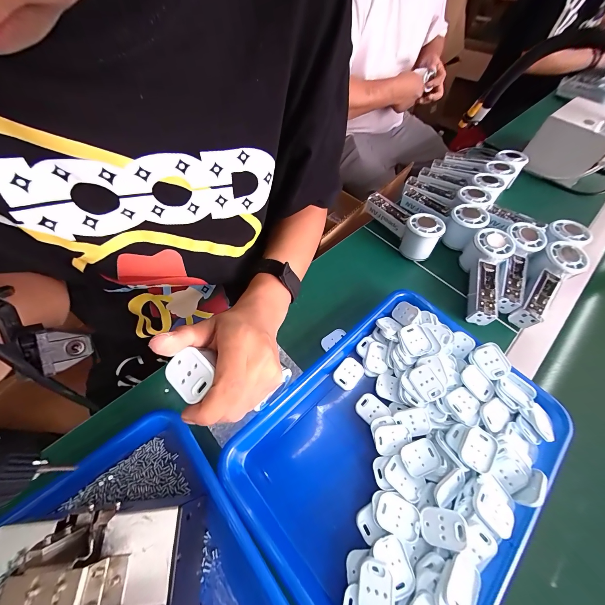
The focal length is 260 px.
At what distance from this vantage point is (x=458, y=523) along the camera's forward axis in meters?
0.24

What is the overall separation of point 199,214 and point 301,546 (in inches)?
13.02

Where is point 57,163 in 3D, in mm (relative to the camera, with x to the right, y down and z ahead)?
(-170, -96, 181)

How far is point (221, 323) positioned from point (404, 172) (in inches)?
22.43

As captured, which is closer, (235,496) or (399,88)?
(235,496)

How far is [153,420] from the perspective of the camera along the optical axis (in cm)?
27.5

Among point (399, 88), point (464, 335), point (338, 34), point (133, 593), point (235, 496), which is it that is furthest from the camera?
point (399, 88)

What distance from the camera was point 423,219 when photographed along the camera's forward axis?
43.3 cm

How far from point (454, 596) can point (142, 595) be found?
0.24 m

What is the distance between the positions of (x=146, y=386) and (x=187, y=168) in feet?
0.85

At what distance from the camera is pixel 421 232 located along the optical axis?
1.337 ft

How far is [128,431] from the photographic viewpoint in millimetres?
268

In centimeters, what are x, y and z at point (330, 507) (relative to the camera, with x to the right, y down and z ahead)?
(2.9, 21.0, 26.9)

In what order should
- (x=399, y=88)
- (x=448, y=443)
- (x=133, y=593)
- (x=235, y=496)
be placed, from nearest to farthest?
(x=133, y=593), (x=235, y=496), (x=448, y=443), (x=399, y=88)

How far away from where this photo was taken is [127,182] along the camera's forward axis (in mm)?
203

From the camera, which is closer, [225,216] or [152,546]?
[152,546]

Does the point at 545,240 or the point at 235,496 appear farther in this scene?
the point at 545,240

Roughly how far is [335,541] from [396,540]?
57 mm

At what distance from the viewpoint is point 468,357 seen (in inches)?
13.28

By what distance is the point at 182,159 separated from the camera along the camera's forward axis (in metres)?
0.21

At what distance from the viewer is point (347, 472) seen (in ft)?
0.93

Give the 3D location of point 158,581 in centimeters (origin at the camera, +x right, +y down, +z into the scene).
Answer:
(-9.6, 18.4, 17.3)

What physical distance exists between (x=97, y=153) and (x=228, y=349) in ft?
0.54
